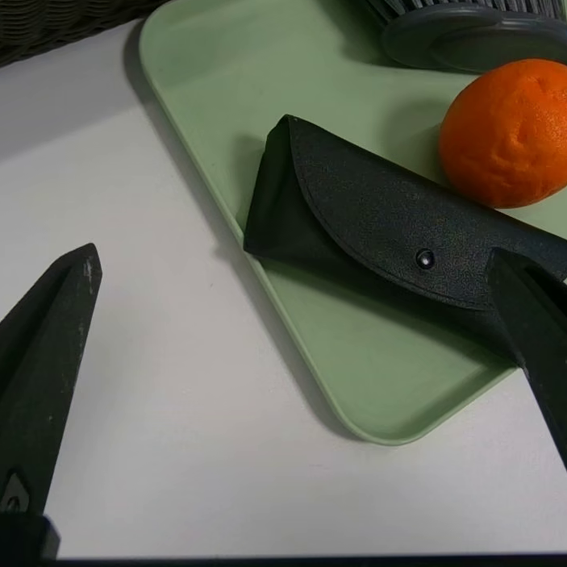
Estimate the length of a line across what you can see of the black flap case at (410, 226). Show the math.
Real size: about 6.4 cm
Opposite edges: (377, 299), (431, 181)
Size in pixels = sqrt((431 - 377)^2 + (299 - 181)^2) = 130 px
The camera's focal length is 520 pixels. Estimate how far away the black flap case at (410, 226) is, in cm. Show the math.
Distance from the camera = focal length * real size / size in pixels = 520 * 6.4 / 130 = 25.6 cm
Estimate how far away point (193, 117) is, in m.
0.29
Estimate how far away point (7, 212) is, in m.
0.26
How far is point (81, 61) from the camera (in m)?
0.28
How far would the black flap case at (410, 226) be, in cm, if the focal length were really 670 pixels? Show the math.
Distance from the camera = focal length * real size / size in pixels = 670 * 6.4 / 130 = 33.0 cm
